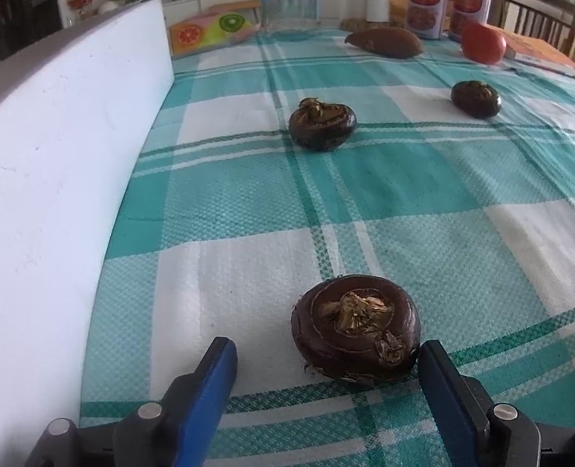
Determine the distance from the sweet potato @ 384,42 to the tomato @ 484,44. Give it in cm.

15.4 cm

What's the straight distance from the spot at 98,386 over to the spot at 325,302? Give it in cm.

9.9 cm

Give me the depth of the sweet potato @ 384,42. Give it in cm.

34.1 cm

